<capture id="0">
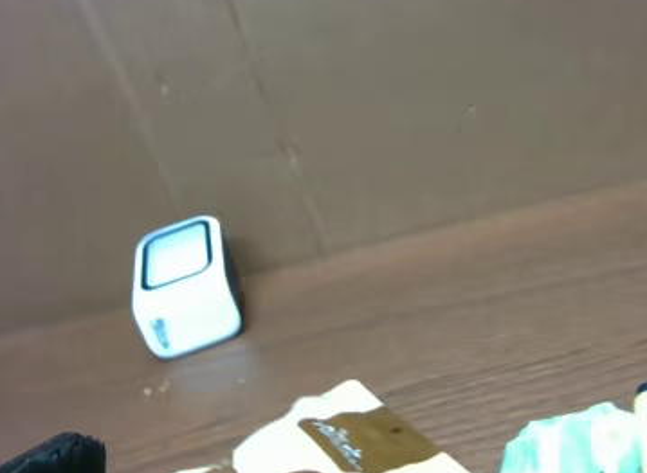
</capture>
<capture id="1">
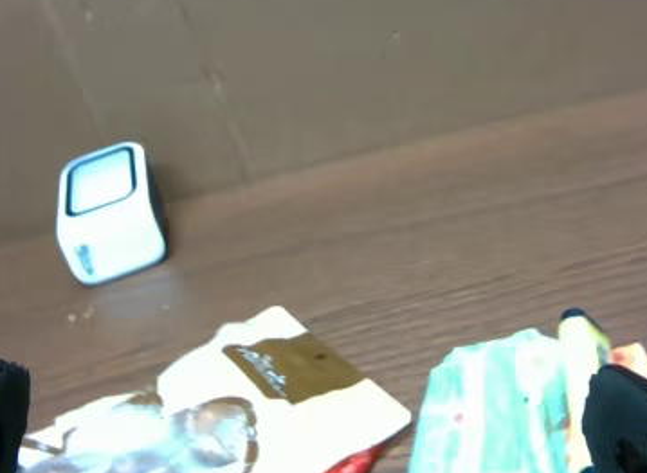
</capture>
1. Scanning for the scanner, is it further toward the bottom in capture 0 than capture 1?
yes
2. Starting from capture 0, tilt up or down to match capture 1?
down
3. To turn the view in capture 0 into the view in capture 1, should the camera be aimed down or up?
down
